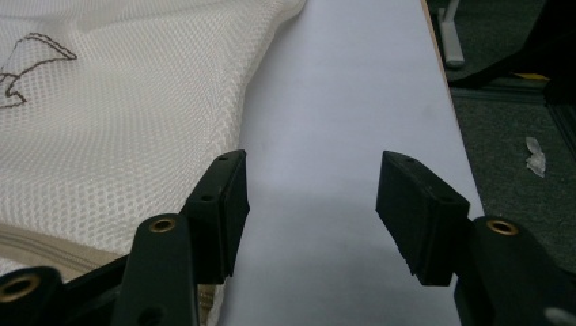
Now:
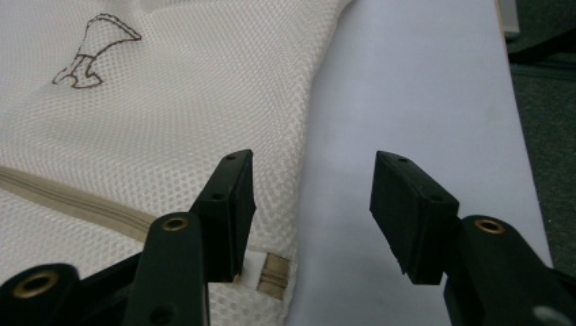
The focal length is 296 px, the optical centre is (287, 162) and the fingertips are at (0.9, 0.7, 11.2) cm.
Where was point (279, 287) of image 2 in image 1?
[205, 309]
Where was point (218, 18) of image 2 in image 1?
[155, 34]
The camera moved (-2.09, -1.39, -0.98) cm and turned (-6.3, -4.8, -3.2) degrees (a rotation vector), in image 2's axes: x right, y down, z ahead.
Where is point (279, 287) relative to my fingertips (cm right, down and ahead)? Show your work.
Match in image 1: (205, 309)
Lens distortion: small
Without the rotation = (205, 309) rotated by (6.3, 4.8, 3.2) degrees = (228, 264)
Parallax in x = 228 - 279 = -51 px
Pixels from centre = 228 - 287 = -59 px
Depth = (focal length × move right - pixels from centre × move ahead) / parallax = (296 × (-2.09) - (-59) × (-0.98)) / (-51) = (-618.64 - 57.82) / (-51) = -676.46 / (-51) = 13.3 cm
Right of the camera = (x - centre x) × depth / focal length = (279 - 287) × 13.3 / 296 = -0.4 cm
Down from the camera = (y - centre y) × depth / focal length = (287 - 162) × 13.3 / 296 = 5.6 cm
From the fingertips = (right, down, depth) - fingertips = (-0.4, 5.6, 13.3) - (0.9, 0.7, 11.2) = (-1.3, 4.9, 2.1) cm
Between the fingers? no
